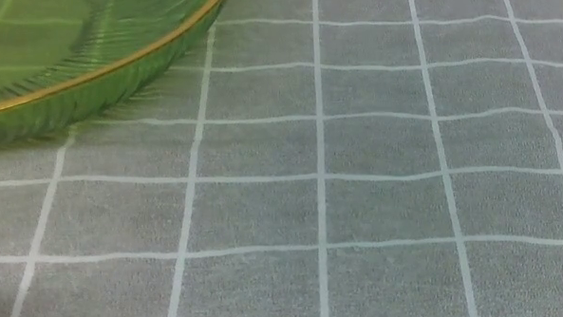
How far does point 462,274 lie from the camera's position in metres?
0.284

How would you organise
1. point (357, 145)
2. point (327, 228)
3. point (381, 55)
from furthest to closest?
point (381, 55) → point (357, 145) → point (327, 228)

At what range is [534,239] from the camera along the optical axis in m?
0.295

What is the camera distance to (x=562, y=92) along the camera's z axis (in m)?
0.364

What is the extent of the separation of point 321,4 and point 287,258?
6.91 inches

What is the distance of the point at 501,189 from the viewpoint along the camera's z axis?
31.8 cm

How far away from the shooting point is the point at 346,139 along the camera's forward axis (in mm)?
346

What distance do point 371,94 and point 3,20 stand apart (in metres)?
0.176

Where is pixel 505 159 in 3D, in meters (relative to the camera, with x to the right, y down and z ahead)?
(0.087, 0.000, 0.331)

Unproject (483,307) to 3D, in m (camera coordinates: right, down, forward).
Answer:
(0.065, 0.048, 0.272)

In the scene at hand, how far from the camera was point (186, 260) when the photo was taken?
0.299 meters

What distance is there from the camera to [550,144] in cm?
33.7

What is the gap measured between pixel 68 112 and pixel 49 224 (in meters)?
0.044

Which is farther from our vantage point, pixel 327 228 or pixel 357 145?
pixel 357 145

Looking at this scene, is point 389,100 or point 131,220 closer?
point 131,220

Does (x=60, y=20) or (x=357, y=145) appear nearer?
(x=357, y=145)

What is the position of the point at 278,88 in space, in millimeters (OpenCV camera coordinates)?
(-1, -30, 376)

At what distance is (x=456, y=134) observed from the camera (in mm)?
345

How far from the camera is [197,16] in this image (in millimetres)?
350

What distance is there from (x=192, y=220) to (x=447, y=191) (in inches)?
3.70

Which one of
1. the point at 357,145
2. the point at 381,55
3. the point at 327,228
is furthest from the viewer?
the point at 381,55

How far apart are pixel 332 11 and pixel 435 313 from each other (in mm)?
196

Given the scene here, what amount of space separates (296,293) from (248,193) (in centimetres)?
5.4
